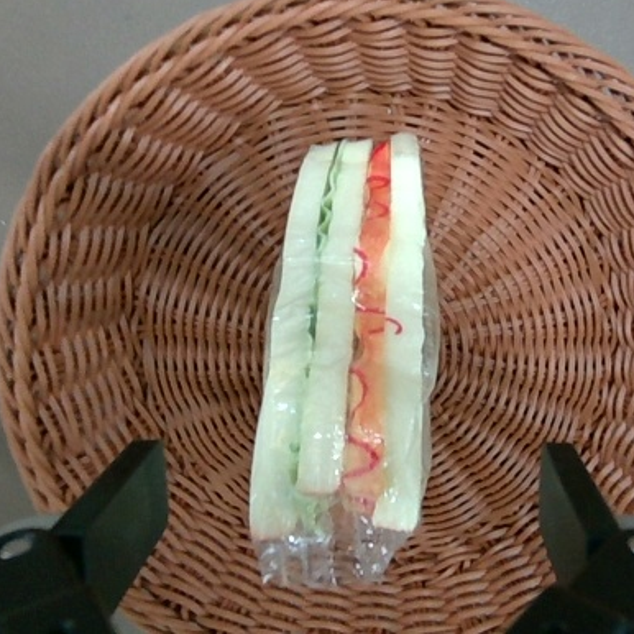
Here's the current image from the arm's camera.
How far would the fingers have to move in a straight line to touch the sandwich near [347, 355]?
around 0.040 m
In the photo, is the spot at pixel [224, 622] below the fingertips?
yes
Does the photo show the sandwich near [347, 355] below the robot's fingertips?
no
